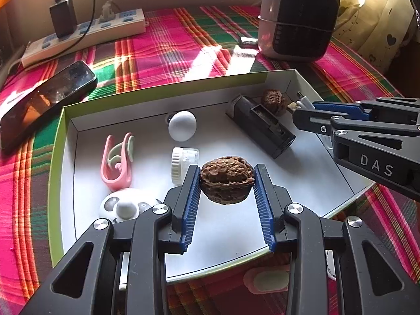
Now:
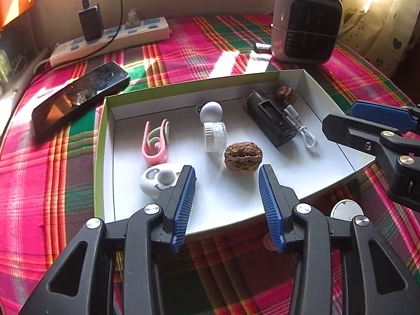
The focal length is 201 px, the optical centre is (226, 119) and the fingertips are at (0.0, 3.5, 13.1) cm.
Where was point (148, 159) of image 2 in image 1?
[108, 184]
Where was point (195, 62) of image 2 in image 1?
[171, 59]
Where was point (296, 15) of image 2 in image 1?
[288, 6]
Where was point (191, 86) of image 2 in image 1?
[162, 91]
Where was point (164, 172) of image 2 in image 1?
[122, 205]
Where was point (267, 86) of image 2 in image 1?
[254, 88]
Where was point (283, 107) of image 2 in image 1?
[277, 115]
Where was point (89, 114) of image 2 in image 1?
[53, 123]
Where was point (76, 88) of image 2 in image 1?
[42, 92]
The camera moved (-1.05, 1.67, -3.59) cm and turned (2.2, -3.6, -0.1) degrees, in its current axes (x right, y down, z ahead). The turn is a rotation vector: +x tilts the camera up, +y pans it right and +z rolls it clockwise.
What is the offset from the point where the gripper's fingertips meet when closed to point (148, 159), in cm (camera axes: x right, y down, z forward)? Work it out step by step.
Match in image 1: (108, 184)
Lens distortion: too large to triangulate
Depth by eye ≈ 16.0 cm
Right of the camera ≈ -6.6 cm
Down from the camera ≈ 3.4 cm
Offset = (right, down, depth) - fingertips = (-6.6, 3.4, 16.0) - (0.0, 3.5, 13.1) = (-6.6, -0.1, 2.9) cm
Is that point where the fingertips would close? no
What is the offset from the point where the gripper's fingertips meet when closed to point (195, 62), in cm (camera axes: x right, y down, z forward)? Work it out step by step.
Match in image 1: (171, 59)
Lens distortion: too large to triangulate
Depth by eye ≈ 29.8 cm
Right of the camera ≈ -4.7 cm
Down from the camera ≈ -8.8 cm
Offset = (right, down, depth) - fingertips = (-4.7, -8.8, 29.8) - (0.0, 3.5, 13.1) = (-4.7, -12.3, 16.7) cm
Is that point where the fingertips would close? no
